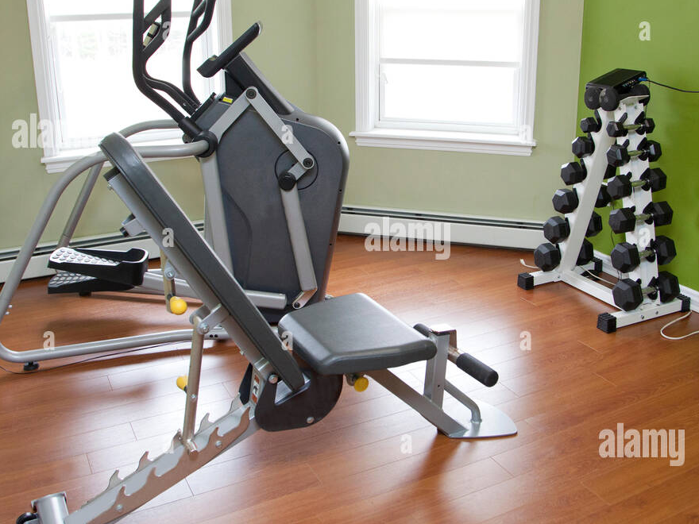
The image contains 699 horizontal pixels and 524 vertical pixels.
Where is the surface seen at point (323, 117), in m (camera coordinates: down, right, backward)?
(-0.80, -0.14, -4.46)

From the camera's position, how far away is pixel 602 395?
8.89ft

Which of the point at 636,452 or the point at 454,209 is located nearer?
the point at 636,452

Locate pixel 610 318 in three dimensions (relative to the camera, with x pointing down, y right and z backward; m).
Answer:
(0.23, 1.06, -3.18)

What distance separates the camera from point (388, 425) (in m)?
2.58

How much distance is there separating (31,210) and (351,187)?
1631 mm

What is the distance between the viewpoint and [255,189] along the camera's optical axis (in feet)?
9.69

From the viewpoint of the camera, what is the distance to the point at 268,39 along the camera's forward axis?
423 centimetres

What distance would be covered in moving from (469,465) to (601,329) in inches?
45.7

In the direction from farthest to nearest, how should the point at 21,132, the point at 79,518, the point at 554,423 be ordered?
the point at 21,132 → the point at 554,423 → the point at 79,518

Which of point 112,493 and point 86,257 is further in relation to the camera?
point 86,257

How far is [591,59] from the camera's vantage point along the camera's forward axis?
12.4ft

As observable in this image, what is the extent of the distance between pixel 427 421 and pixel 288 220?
3.03 ft

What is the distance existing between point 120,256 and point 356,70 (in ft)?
5.55

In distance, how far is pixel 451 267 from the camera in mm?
4005

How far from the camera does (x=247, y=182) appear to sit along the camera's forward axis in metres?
2.95

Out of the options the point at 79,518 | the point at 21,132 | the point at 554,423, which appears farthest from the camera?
the point at 21,132

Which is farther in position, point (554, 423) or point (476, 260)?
point (476, 260)

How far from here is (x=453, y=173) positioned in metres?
4.25

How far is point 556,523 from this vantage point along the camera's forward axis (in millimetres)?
2064

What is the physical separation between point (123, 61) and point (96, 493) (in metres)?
2.39

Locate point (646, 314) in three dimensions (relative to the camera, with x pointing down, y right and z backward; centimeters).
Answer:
(22, 125, -328)

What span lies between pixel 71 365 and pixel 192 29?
1.30 metres
